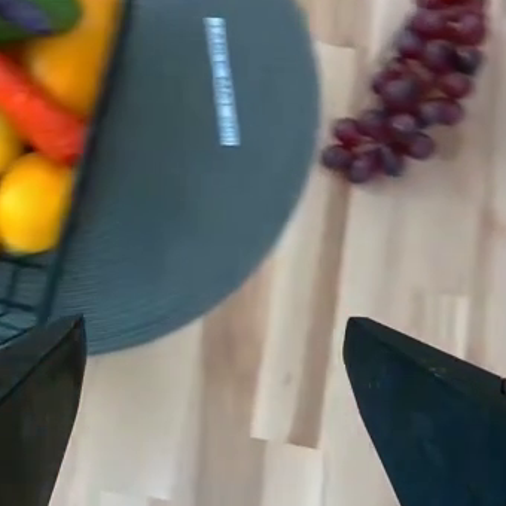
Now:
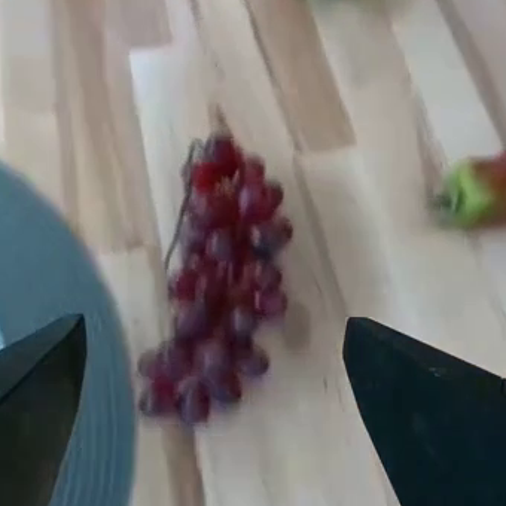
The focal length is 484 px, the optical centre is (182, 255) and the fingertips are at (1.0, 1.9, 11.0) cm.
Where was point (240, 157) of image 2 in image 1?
out of view
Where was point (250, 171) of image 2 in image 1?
[475, 5]
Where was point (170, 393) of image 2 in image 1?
[350, 150]
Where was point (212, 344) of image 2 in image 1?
[406, 118]
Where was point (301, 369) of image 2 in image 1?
[444, 176]
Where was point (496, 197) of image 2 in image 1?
out of view
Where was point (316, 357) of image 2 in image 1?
[457, 173]
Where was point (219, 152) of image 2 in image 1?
out of view
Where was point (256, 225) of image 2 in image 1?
[467, 46]
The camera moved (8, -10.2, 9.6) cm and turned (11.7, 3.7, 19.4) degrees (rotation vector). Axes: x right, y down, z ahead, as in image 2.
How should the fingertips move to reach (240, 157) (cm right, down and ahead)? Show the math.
In image 1: out of view, so can't triangulate
Depth ≈ 25.7 cm
Right of the camera = (x - centre x) · depth / focal length = (240 - 182) · 25.7 / 484 = 3.1 cm
Down from the camera = (y - centre y) · depth / focal length = (157 - 255) · 25.7 / 484 = -5.2 cm
From the fingertips = (right, down, depth) - fingertips = (3.1, -5.2, 25.7) - (1.0, 1.9, 11.0) = (2.1, -7.1, 14.7) cm
Between the fingers? no
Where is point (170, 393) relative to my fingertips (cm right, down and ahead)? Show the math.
In image 1: (350, 150)
Lens distortion: small
Without the rotation = (350, 150) rotated by (-11.7, -3.7, -19.4) degrees = (286, 208)
Disparity in y = 208 - 393 = -185 px
Pixels from centre = 208 - 255 = -47 px
Depth = (focal length · move down - pixels from centre · move ahead) / disparity = (484 · (-10.2) - (-47) · 9.6) / (-185) = (-4936.8 - (-451.2)) / (-185) = -4485.6 / (-185) = 24.2 cm
Right of the camera = (x - centre x) · depth / focal length = (170 - 182) · 24.2 / 484 = -0.6 cm
Down from the camera = (y - centre y) · depth / focal length = (393 - 255) · 24.2 / 484 = 6.9 cm
From the fingertips = (right, down, depth) - fingertips = (-0.6, 6.9, 24.2) - (1.0, 1.9, 11.0) = (-1.6, 5.0, 13.2) cm
Between the fingers? no
